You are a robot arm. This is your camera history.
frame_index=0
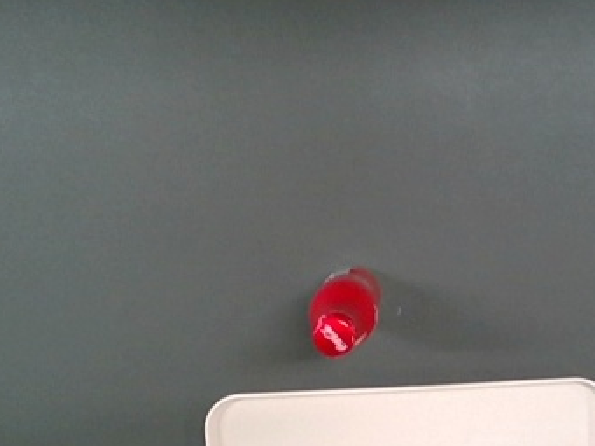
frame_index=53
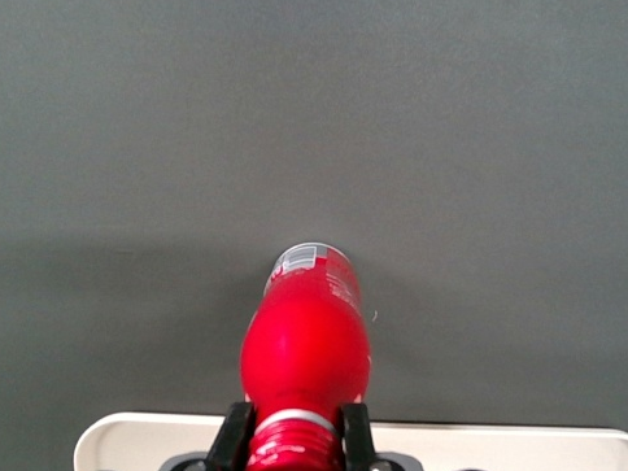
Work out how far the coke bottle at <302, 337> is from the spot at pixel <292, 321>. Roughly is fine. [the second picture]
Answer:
1 cm
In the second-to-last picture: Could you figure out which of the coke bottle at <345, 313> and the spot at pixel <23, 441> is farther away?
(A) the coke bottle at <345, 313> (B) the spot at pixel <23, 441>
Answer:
(B)
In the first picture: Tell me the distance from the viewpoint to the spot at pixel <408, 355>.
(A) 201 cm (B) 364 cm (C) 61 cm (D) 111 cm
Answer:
(C)
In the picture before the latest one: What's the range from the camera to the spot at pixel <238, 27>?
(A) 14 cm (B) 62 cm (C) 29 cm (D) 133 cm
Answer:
(B)
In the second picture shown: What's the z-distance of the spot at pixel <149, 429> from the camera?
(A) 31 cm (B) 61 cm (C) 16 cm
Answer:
(A)
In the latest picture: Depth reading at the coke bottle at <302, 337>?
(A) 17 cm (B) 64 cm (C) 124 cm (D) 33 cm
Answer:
(A)
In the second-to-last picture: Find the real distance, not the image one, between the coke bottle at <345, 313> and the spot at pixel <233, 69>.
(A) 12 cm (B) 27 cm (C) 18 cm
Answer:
(B)
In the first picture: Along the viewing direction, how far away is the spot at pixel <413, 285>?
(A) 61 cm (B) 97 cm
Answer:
(A)
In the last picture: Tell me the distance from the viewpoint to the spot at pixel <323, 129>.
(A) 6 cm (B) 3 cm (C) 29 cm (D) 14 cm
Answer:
(C)
